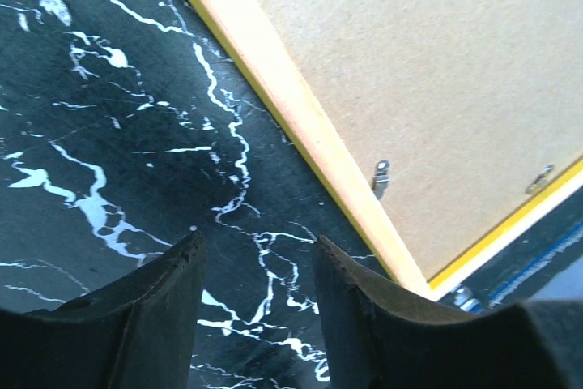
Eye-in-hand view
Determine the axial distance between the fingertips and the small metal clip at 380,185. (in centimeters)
4.2
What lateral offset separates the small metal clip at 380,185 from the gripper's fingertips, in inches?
2.5 right
